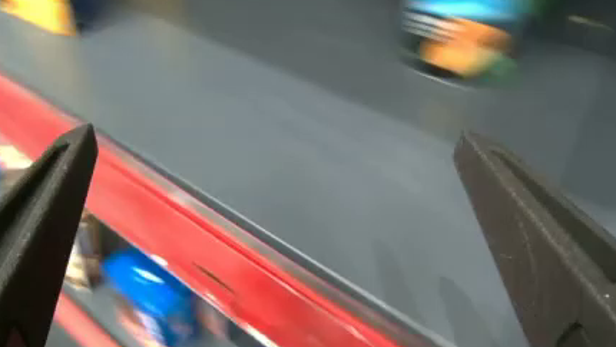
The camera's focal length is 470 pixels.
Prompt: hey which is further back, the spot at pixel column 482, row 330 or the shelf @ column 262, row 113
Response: the shelf @ column 262, row 113

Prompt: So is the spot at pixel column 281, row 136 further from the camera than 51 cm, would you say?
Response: nope

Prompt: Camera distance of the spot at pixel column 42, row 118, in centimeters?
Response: approx. 27.0 cm

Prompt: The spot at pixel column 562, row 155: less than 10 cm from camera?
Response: nope

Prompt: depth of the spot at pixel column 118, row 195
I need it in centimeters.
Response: approx. 25.6 cm

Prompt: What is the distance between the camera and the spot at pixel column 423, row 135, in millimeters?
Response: approx. 267 mm

